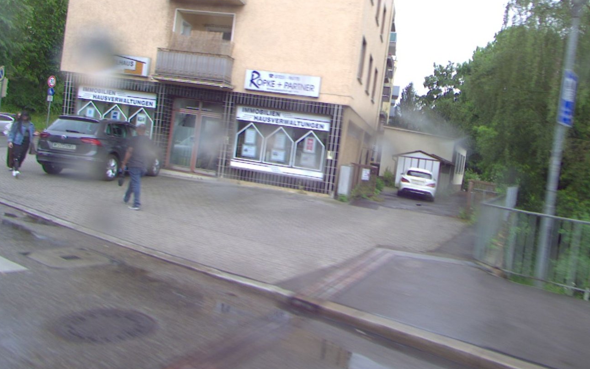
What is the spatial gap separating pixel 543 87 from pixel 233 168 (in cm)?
1419

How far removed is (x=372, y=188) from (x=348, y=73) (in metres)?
6.98

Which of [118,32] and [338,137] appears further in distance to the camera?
[118,32]

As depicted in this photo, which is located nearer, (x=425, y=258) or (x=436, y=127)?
(x=425, y=258)

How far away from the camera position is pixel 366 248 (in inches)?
306

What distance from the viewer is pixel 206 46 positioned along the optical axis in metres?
15.4

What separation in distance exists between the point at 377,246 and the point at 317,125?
25.5 ft

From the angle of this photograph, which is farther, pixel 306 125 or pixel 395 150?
pixel 395 150

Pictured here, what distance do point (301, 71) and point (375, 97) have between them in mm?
7801

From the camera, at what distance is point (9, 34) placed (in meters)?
45.7

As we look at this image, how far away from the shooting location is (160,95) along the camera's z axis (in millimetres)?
16461

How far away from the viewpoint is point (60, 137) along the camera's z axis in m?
11.9

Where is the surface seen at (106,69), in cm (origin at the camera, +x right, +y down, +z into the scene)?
(-681, -404, 1677)

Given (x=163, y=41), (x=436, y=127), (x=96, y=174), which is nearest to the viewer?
(x=96, y=174)

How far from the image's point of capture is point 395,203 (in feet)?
57.0

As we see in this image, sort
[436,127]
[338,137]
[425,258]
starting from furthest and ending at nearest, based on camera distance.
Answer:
[436,127]
[338,137]
[425,258]

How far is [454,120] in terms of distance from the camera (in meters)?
51.9

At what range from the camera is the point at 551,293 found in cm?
1685

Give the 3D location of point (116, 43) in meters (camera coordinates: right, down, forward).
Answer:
(-6.48, -4.97, 16.80)

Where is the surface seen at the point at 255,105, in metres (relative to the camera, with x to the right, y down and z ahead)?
(-1.34, -2.60, 15.54)

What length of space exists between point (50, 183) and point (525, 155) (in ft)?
89.3

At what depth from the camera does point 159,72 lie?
51.7 feet

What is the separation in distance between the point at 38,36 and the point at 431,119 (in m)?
44.7
